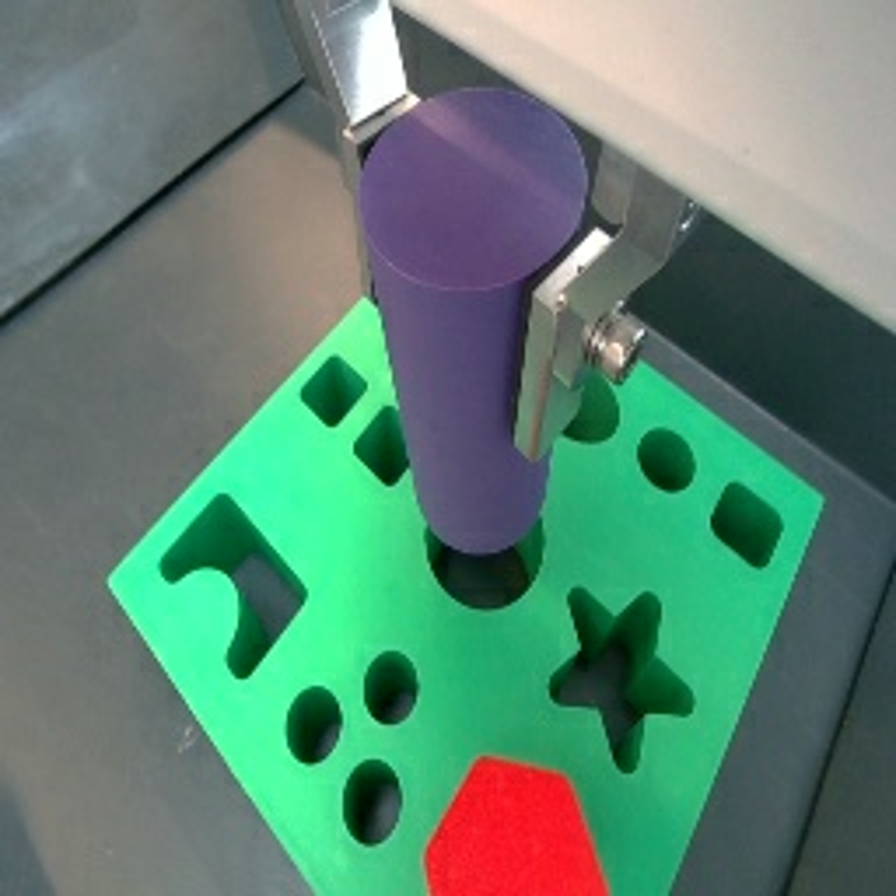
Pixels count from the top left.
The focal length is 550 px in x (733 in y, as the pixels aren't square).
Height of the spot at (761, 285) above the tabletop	56 mm
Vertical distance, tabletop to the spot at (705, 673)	49 mm
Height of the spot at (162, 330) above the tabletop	0 mm
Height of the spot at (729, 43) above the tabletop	235 mm
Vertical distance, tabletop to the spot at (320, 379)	43 mm
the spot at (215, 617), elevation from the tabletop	49 mm
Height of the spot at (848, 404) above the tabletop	29 mm
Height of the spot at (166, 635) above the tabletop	50 mm
